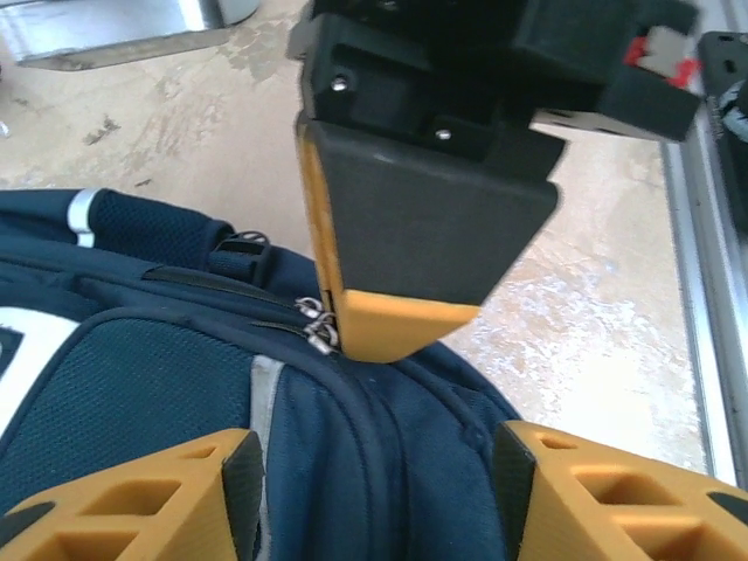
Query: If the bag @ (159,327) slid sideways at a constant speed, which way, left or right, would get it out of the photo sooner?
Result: Left
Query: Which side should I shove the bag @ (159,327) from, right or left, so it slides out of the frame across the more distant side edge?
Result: Left
